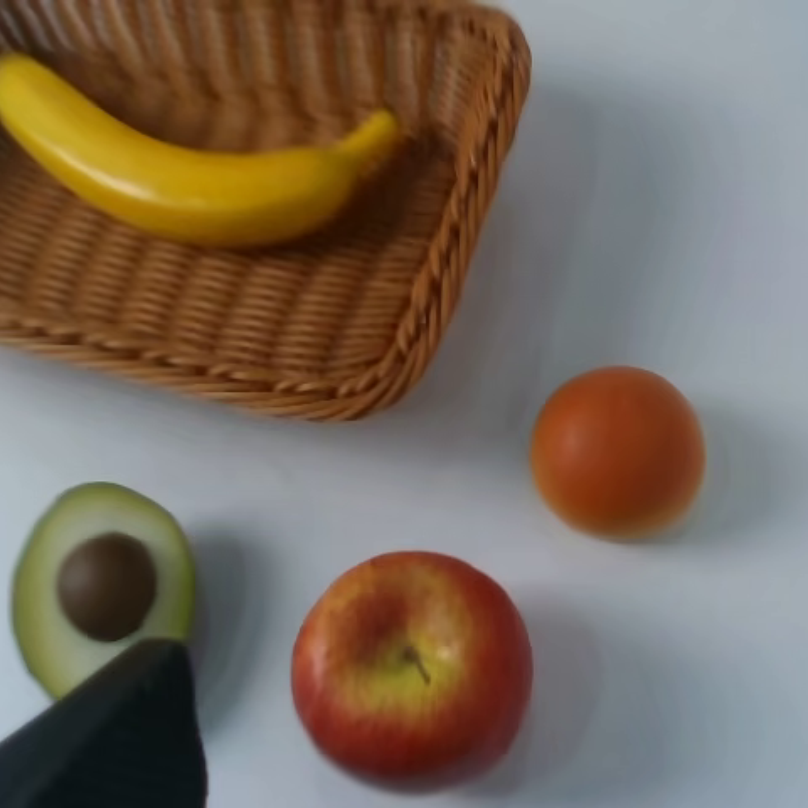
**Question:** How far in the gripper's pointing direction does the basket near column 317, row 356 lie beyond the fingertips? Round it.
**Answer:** 30 centimetres.

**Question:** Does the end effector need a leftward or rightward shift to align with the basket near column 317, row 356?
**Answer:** left

